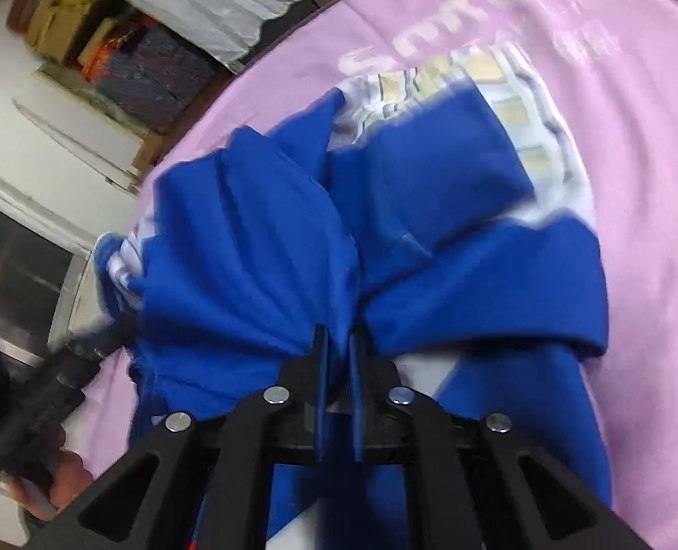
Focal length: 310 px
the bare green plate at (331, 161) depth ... not visible
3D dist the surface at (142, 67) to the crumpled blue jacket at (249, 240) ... 153.9 cm
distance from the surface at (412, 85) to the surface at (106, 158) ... 152.8 cm
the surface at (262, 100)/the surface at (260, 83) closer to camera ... the surface at (262, 100)
